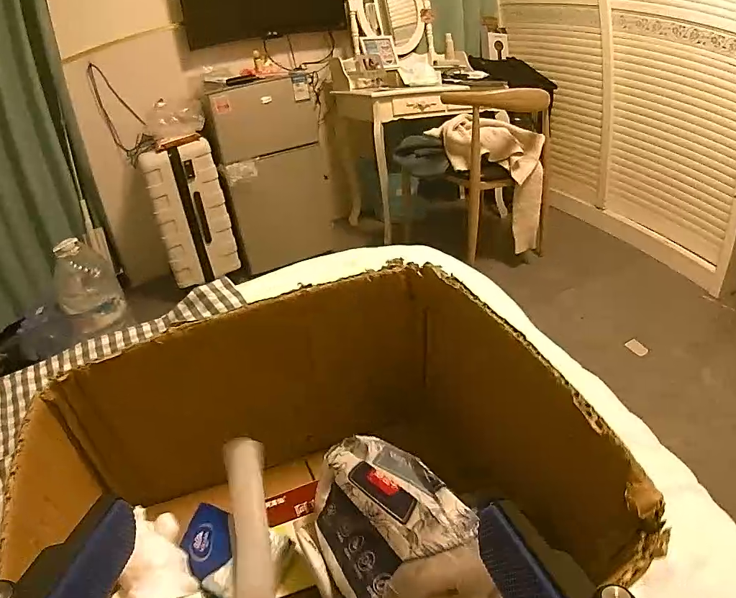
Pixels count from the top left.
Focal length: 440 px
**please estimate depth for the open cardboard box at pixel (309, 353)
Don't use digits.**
Thirty centimetres.

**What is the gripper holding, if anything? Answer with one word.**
Nothing

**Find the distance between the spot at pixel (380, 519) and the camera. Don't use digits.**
Twenty centimetres.

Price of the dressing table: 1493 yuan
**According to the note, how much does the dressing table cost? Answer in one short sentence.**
The dressing table costs 1493 yuan.

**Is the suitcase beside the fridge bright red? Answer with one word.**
No

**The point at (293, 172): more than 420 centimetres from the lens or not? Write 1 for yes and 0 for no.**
0

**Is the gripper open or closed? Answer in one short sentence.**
The gripper is open.

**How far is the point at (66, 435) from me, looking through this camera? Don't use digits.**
Twenty-two centimetres.

